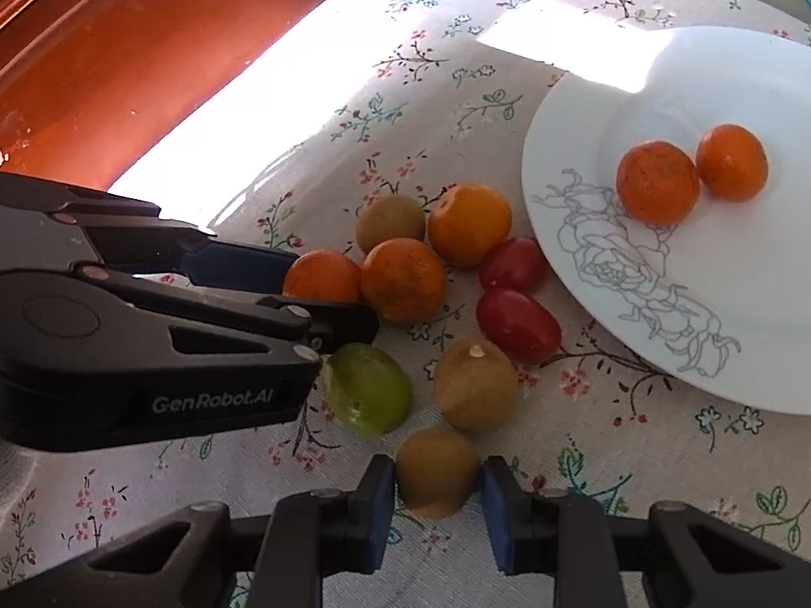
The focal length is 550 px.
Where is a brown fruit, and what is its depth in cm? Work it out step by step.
Pixel: (437, 470)
Opposite edges: (427, 518), (443, 428)
Size in pixels = sqrt((443 - 427)**2 + (518 - 428)**2) = 91 px
True size ~ 2.4 cm
Distance = focal length * true size / size in pixels = 550 * 2.4 / 91 = 14.5 cm
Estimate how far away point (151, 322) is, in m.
0.112
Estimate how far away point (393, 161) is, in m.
0.251
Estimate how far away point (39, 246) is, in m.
0.114
